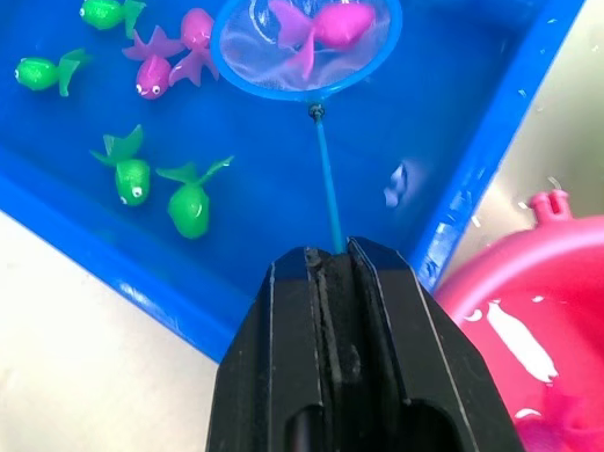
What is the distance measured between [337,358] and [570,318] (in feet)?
0.489

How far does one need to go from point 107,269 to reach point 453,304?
5.08 inches

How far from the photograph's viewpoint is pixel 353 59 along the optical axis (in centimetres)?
17.4

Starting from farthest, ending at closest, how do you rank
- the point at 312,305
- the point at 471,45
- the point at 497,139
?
the point at 471,45
the point at 497,139
the point at 312,305

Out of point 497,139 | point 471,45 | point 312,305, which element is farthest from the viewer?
point 471,45

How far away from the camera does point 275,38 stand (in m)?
0.181

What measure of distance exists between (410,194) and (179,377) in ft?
0.433

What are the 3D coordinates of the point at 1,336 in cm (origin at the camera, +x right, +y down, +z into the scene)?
(-15.3, 5.6, 23.0)

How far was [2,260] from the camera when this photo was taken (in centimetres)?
23.6

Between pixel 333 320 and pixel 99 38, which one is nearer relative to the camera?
pixel 333 320

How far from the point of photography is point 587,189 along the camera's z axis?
0.623 ft

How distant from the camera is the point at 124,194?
212 millimetres

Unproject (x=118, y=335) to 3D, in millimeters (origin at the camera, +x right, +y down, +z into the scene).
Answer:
(-87, 52, 215)

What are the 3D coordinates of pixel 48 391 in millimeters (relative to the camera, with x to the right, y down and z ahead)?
(-123, 80, 219)

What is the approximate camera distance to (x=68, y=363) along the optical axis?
219 millimetres

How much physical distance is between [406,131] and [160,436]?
175mm

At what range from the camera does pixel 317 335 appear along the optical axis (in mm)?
63

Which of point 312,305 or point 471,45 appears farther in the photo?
point 471,45

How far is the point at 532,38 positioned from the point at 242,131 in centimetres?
12.4

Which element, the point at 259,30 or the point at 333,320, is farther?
the point at 259,30

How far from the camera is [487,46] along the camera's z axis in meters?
0.206

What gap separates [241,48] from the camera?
0.597ft

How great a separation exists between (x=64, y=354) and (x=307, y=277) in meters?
0.196
